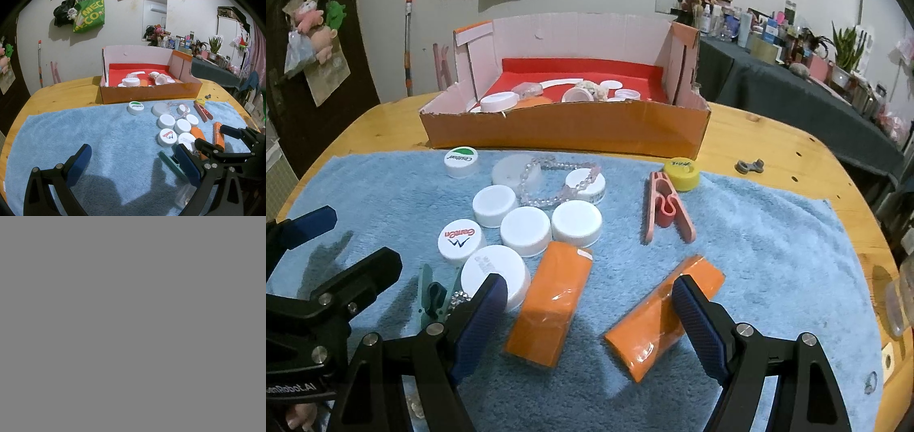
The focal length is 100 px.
So how far is the orange cardboard box at (149, 93) from the blue towel at (74, 126)?
17.5 cm

The spot at pixel (109, 61) — depth?
34.0 cm

How far does the camera sit from the blue towel at (74, 126)?
17.5 cm

How far does the orange cardboard box at (149, 93) lie from the point of view of this shot?
22.7 cm

